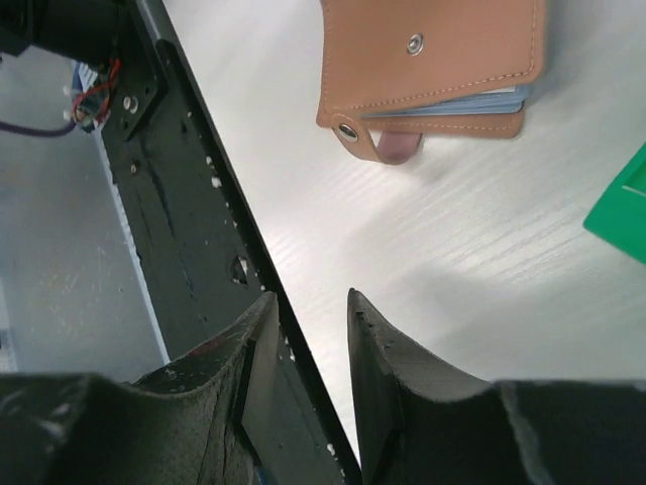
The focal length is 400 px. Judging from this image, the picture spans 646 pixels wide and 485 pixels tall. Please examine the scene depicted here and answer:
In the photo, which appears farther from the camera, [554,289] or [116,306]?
[116,306]

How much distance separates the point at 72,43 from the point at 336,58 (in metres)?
0.254

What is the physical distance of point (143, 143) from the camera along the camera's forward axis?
32.8 centimetres

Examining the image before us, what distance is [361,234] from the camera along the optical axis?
0.205 metres

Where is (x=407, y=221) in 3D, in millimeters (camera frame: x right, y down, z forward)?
(40, -12, 190)

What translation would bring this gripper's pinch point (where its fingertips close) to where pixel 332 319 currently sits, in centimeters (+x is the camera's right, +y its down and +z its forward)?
(0.9, 2.0, 6.8)

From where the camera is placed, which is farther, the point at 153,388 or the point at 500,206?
the point at 500,206

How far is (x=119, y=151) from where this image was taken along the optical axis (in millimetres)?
350

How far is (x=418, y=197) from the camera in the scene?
186mm

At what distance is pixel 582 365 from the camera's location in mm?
146

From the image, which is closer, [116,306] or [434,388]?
[434,388]

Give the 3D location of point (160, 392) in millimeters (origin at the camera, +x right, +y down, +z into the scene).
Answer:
(-25, 23, 61)

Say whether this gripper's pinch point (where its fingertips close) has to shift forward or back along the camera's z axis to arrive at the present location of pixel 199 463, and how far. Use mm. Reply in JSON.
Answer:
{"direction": "back", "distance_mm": 91}

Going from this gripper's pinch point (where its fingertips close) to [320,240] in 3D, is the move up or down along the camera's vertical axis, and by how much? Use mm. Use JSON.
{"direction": "up", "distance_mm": 23}

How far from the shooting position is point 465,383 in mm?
69

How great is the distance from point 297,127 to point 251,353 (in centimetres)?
17.1

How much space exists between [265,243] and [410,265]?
97 mm

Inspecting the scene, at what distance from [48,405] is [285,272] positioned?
20.6 cm

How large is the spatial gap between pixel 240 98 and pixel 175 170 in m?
0.082

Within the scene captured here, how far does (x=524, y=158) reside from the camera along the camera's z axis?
0.519 ft

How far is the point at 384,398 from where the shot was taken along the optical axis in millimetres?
72

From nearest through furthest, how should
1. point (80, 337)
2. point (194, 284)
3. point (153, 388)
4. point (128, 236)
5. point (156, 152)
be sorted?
point (153, 388) → point (194, 284) → point (156, 152) → point (128, 236) → point (80, 337)

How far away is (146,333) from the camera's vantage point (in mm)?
326

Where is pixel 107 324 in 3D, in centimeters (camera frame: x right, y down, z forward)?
(-20.3, 7.4, 36.9)

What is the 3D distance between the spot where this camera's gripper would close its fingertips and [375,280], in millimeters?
60

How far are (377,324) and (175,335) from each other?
0.766 feet

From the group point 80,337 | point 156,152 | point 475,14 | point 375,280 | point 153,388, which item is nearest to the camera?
point 153,388
